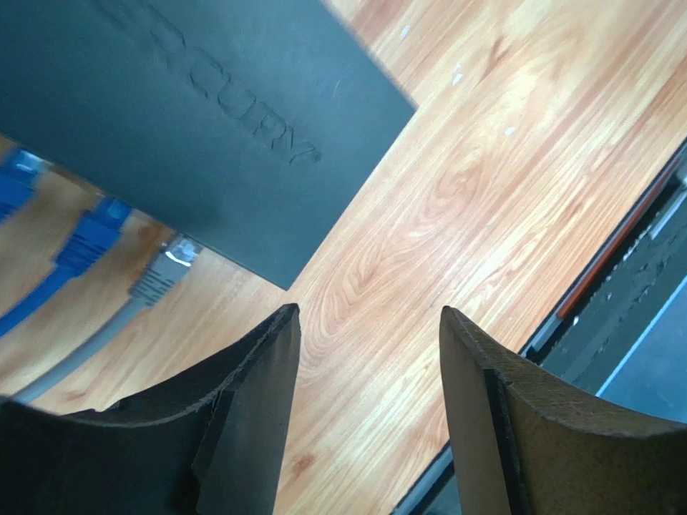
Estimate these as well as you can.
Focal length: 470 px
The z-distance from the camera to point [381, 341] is 28 cm.
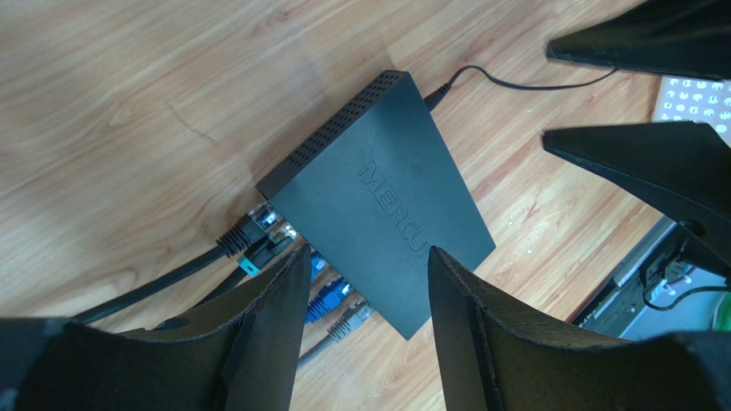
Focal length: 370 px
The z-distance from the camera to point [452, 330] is 11 cm.
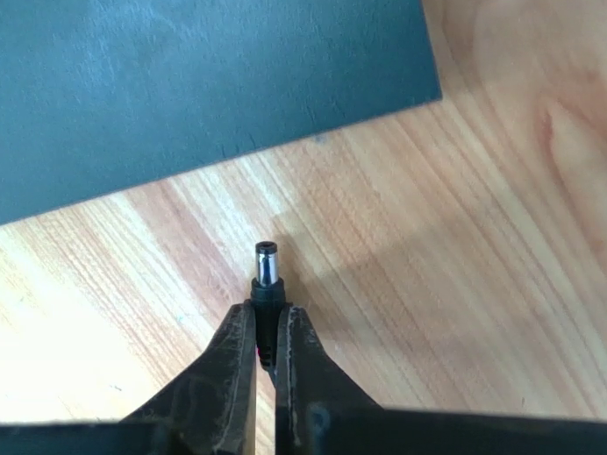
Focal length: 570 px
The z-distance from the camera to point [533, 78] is 12 cm.
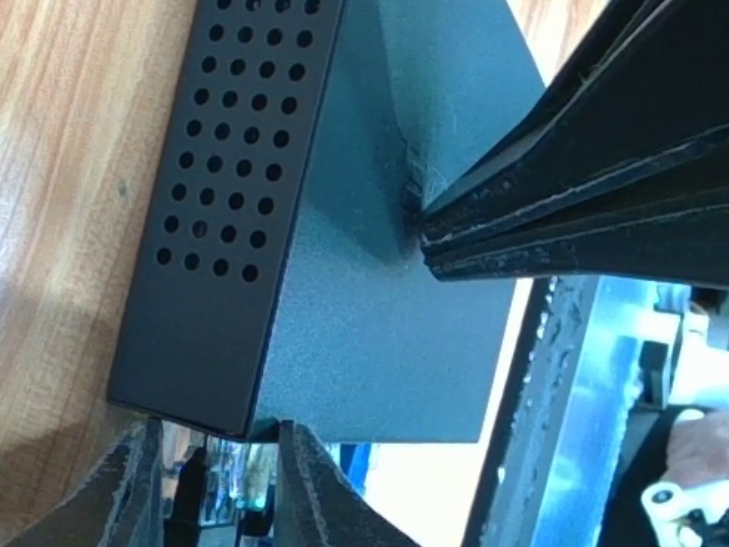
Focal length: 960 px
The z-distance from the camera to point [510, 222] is 17 cm.
